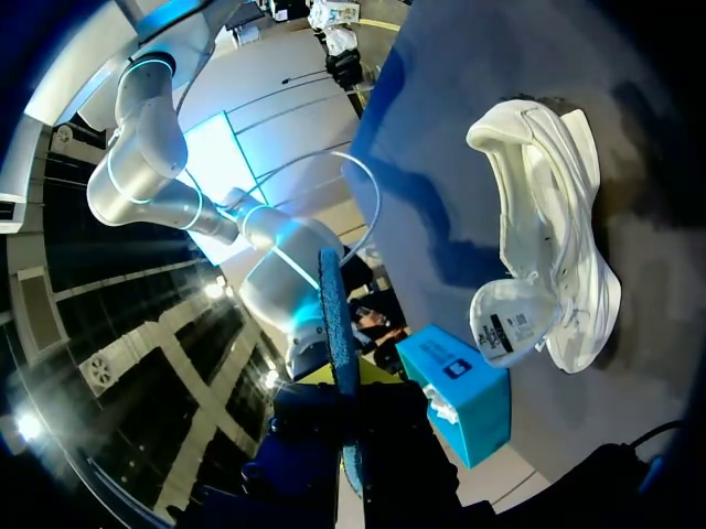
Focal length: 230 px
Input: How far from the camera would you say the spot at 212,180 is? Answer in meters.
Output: 1.293 m
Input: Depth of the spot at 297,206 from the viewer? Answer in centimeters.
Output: 201.1 cm
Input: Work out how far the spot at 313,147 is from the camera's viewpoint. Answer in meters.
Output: 1.959 m
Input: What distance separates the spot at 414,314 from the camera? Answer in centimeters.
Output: 86.8 cm
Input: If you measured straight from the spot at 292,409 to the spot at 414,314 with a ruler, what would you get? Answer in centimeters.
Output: 85.3 cm
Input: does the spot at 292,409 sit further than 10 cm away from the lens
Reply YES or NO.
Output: NO
